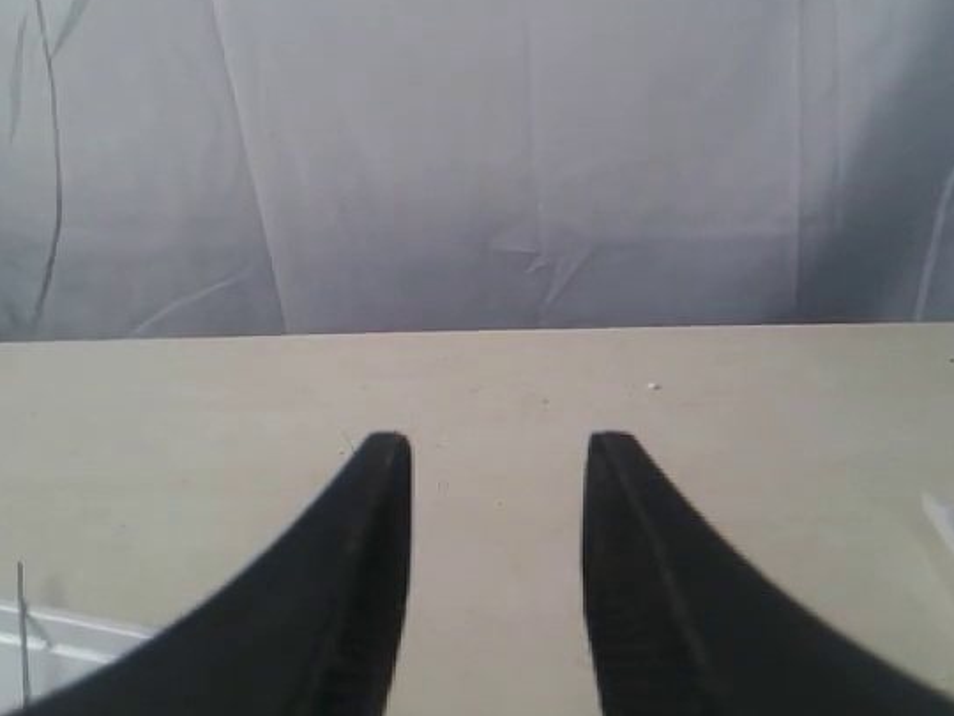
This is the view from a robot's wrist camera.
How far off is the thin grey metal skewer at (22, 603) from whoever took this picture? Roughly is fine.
I'd estimate 445 millimetres.

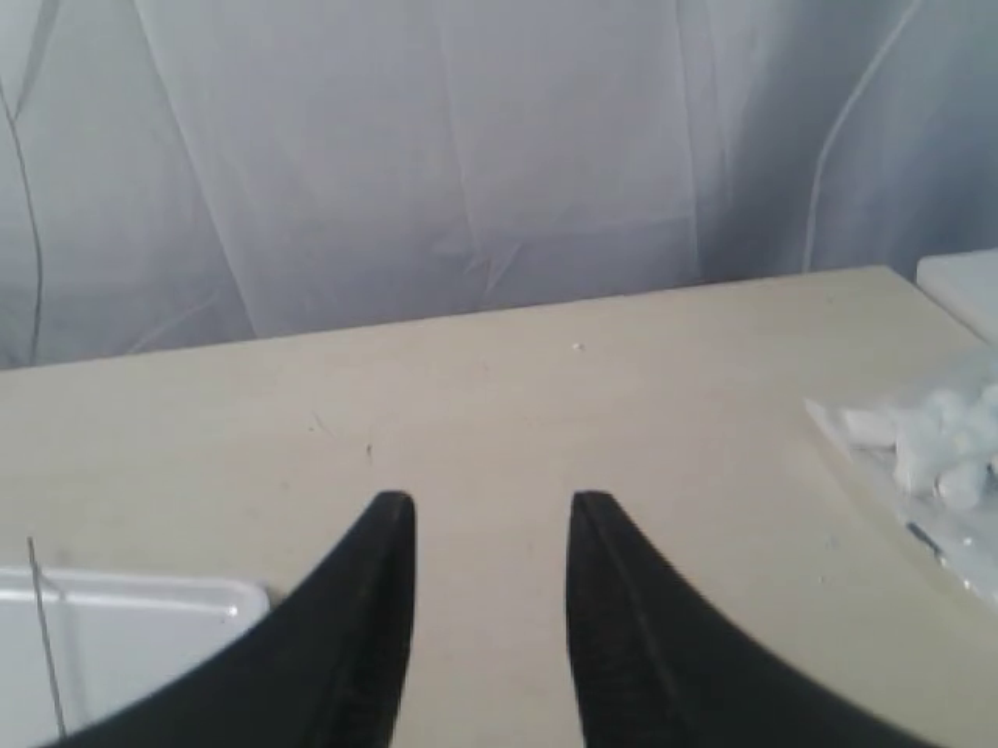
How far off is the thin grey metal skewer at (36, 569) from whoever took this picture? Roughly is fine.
I'd estimate 445 millimetres.

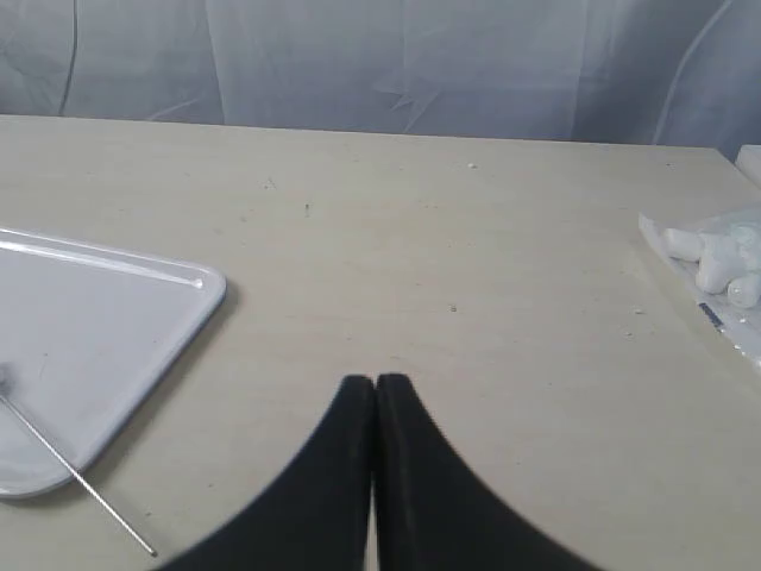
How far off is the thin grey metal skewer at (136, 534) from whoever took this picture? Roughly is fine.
I'd estimate 272 millimetres.

